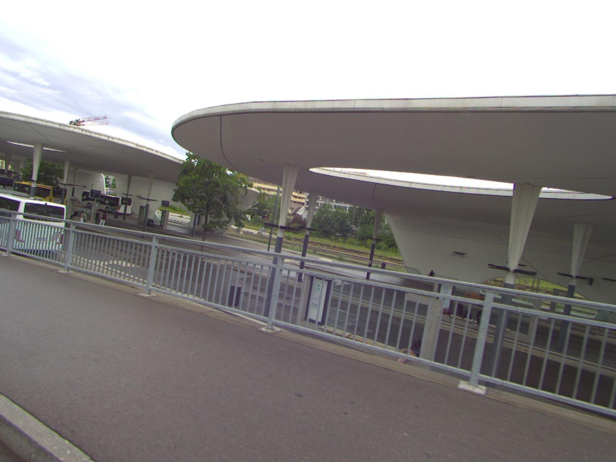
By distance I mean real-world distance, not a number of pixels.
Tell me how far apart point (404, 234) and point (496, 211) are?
2327 cm

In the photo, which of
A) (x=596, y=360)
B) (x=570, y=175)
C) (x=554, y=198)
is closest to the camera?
(x=570, y=175)

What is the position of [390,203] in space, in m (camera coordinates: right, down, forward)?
(5.95, -1.89, 27.87)

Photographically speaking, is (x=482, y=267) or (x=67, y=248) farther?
(x=482, y=267)

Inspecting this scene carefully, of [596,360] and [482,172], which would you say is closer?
[482,172]

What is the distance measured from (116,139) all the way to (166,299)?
528 inches

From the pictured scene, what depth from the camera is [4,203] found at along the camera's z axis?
24.7 m

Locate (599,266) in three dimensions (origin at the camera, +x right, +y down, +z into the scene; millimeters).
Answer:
(27303, 3269, 36423)

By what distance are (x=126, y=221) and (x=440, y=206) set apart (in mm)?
45586

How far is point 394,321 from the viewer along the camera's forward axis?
69.6 ft

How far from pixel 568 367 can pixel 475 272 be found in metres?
24.4

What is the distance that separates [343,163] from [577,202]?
1154cm

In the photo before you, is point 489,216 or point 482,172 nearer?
point 482,172

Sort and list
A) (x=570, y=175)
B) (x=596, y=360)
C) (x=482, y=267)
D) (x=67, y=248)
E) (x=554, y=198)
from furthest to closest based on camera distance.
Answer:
1. (x=482, y=267)
2. (x=596, y=360)
3. (x=554, y=198)
4. (x=570, y=175)
5. (x=67, y=248)

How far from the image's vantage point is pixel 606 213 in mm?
17569

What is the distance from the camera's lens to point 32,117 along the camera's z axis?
23078 millimetres

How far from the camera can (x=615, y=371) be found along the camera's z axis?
17.9 m

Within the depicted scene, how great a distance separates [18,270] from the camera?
281 inches

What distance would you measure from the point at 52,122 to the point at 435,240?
37387mm

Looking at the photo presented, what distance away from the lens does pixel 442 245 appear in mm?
43355

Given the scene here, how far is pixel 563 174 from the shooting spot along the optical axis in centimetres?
1049

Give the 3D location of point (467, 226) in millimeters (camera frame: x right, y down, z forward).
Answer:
(16621, -389, 40293)

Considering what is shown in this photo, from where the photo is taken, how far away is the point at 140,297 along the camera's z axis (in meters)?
17.2
